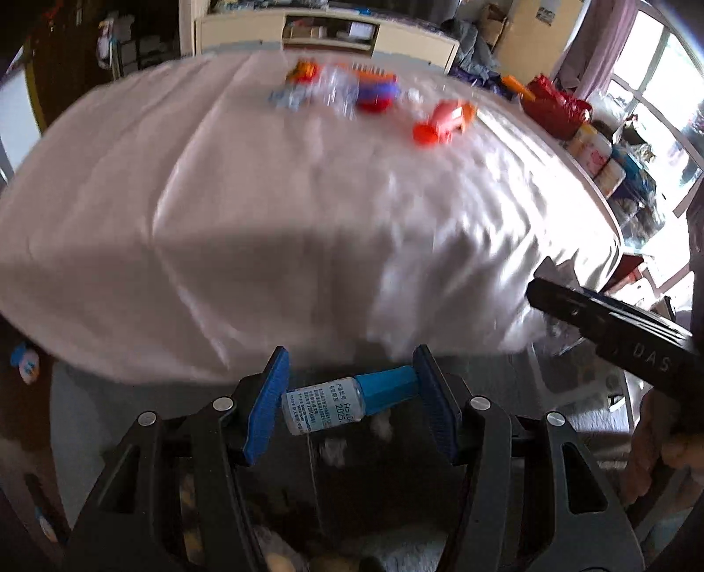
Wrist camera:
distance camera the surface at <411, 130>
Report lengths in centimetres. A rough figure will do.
About 25 centimetres

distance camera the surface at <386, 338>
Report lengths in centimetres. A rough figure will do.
About 33 centimetres

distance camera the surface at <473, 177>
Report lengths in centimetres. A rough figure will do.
About 23 centimetres

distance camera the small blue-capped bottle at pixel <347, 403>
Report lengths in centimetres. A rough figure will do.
About 10 centimetres

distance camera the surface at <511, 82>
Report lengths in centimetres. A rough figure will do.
About 41 centimetres

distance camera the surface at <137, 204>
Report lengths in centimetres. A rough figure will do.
About 14 centimetres

